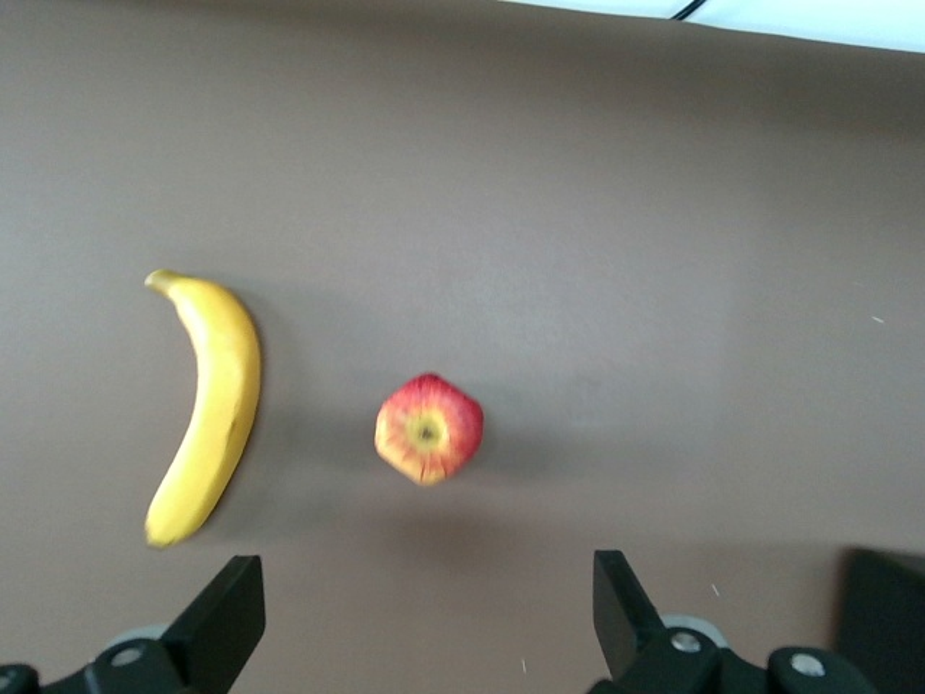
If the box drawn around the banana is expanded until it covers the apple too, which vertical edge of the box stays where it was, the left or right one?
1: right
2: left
2

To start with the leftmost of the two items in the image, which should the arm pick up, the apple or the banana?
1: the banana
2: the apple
1

